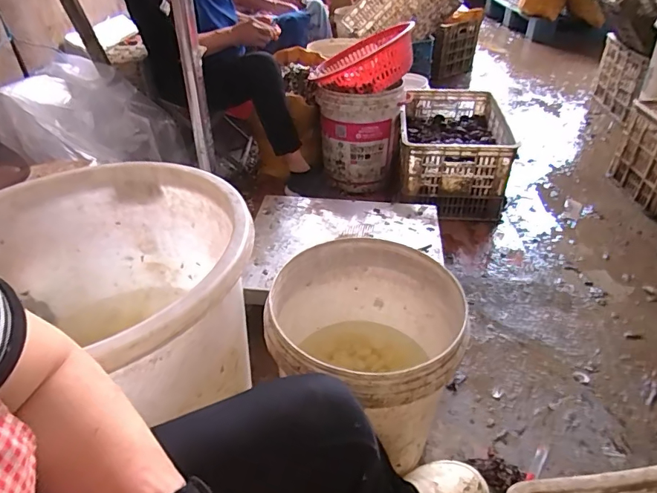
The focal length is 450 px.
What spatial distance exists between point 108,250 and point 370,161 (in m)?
1.025

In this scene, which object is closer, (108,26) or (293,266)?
(293,266)

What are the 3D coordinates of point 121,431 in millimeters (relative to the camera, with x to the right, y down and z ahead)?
(-155, 139, 339)

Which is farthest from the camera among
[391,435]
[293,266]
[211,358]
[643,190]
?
[643,190]

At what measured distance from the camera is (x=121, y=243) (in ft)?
2.777

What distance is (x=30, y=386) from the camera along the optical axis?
1.041ft

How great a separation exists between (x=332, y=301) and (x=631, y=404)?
0.698 meters

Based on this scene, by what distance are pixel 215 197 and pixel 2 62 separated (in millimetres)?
1020

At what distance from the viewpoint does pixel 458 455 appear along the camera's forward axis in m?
0.887

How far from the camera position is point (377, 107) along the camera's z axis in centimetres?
148.8

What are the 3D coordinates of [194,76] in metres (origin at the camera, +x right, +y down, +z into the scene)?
(-0.292, -0.371, 0.986)

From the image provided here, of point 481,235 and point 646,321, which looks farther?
point 481,235

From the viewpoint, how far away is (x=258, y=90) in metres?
1.503

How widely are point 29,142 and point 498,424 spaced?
133.7cm

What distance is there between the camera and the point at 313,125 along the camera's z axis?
1.625 meters

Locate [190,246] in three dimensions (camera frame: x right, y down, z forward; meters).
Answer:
(-0.258, 0.001, 0.846)

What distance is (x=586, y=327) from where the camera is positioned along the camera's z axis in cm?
115.9

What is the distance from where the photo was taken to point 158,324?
1.559 feet

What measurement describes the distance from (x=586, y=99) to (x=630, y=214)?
3.704 ft

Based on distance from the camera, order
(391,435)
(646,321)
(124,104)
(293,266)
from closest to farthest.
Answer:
1. (391,435)
2. (293,266)
3. (646,321)
4. (124,104)

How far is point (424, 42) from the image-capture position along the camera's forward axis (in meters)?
2.435

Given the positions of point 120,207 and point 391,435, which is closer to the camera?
point 391,435

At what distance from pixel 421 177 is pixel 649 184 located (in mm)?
835
